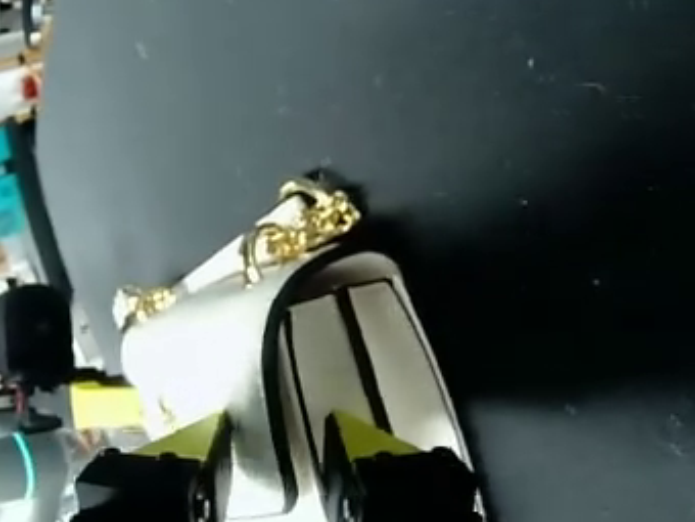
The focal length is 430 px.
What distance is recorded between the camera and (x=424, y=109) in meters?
0.103

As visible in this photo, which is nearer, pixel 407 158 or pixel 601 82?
pixel 601 82

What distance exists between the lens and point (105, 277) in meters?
0.411

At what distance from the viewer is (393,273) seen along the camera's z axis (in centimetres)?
11.9

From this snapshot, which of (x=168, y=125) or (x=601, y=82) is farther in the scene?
(x=168, y=125)

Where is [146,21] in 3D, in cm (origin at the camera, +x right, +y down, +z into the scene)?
(-10.1, -12.7, 18.5)

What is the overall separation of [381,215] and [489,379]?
0.056 m

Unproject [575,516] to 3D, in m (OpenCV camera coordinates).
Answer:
(0.074, 0.077, 0.103)

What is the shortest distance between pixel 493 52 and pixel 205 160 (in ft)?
0.457

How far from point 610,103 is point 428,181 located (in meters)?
0.052

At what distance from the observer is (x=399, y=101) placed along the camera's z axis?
0.107 meters

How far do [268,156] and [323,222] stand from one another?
44 millimetres

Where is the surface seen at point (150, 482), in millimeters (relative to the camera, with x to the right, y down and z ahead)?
(-36, 42, 68)

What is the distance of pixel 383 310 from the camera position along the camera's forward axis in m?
0.116

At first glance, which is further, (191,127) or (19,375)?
(19,375)

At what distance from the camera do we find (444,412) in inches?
4.49

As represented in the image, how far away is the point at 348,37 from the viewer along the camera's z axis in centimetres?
11.0

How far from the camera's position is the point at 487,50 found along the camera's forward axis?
3.39 inches

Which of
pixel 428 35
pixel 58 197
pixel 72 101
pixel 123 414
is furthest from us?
pixel 58 197

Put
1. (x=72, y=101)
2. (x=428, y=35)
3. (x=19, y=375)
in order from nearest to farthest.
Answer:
(x=428, y=35) < (x=19, y=375) < (x=72, y=101)

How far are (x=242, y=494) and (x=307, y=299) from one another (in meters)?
0.061

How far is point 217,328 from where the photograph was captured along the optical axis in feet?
0.390

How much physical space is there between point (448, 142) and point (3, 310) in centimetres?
32.0
